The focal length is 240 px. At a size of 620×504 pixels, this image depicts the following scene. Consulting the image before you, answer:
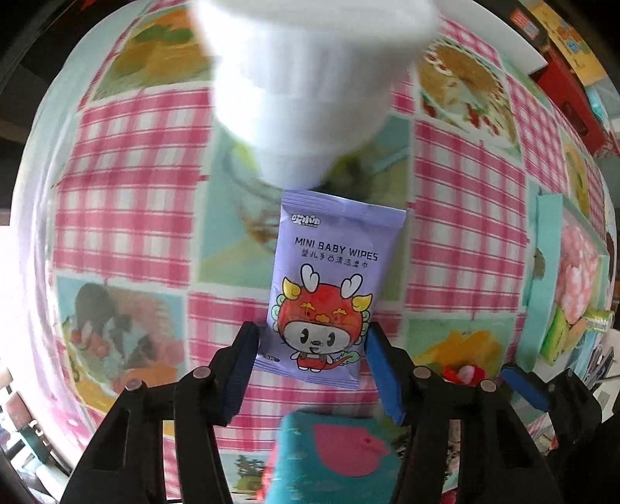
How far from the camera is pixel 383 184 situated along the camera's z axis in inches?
4.25

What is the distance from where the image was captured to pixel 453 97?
104mm

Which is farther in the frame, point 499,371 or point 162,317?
point 499,371

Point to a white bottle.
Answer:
[310,89]

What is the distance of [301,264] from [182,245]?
0.058 metres

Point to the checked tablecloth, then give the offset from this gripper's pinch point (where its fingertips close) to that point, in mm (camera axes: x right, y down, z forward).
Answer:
(128, 186), offset (-96, -77, -36)

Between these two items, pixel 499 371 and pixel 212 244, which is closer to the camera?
pixel 212 244

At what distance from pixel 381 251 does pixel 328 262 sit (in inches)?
0.90

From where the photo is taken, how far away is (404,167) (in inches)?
4.24

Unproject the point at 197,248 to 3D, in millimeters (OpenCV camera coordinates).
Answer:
(-52, -9, 103)

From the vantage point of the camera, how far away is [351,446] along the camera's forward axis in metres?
0.093

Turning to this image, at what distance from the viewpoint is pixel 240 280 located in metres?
0.107

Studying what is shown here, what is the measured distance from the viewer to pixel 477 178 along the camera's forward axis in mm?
112

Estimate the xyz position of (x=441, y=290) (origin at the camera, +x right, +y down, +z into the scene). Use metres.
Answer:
(0.072, 0.013, 0.115)

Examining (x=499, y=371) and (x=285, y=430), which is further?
(x=499, y=371)

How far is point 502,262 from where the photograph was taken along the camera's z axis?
11.8cm

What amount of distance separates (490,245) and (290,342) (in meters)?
0.130

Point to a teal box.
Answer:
(337,454)

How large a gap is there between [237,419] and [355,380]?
0.234 feet

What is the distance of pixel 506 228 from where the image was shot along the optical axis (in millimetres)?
116
